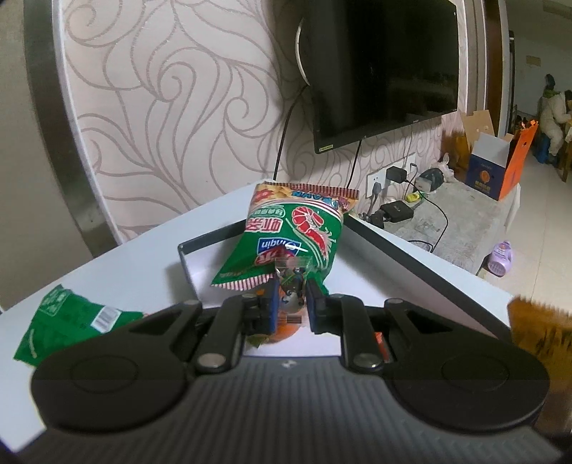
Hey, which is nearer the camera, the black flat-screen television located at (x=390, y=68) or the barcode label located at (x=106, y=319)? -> The barcode label
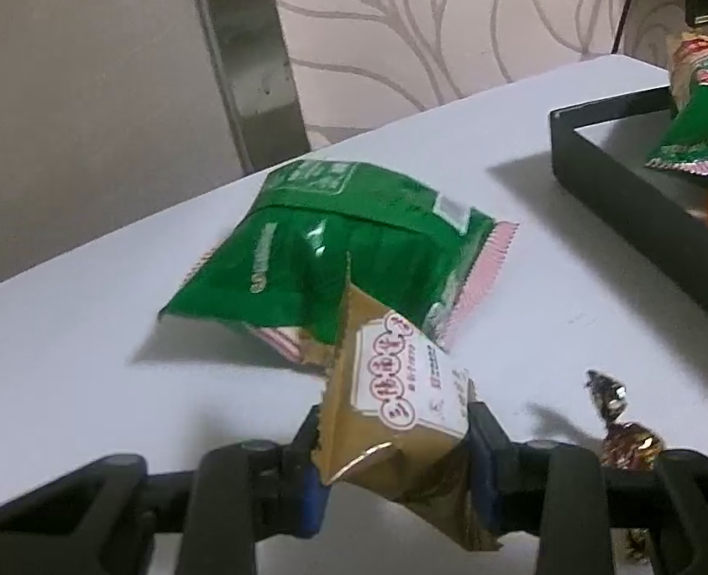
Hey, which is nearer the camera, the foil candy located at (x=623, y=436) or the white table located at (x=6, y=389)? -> The foil candy
